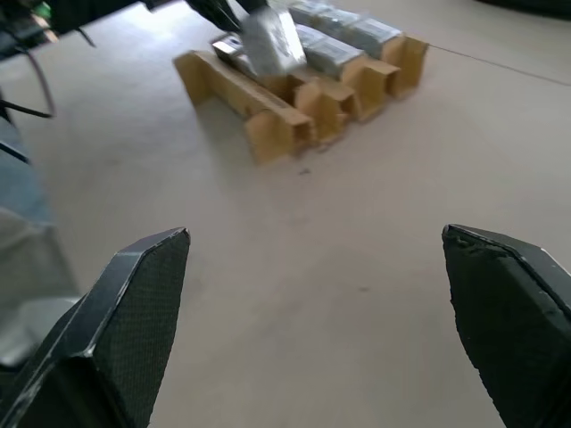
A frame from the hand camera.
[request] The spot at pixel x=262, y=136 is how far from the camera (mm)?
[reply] 266 mm
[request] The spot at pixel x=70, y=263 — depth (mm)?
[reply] 254 mm
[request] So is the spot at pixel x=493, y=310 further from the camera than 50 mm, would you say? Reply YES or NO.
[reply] YES
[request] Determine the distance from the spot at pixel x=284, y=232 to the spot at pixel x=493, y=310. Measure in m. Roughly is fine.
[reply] 0.17 m
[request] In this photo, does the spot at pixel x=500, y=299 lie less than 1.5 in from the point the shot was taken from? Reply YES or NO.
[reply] NO
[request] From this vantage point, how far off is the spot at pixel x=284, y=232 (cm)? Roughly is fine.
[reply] 23 cm
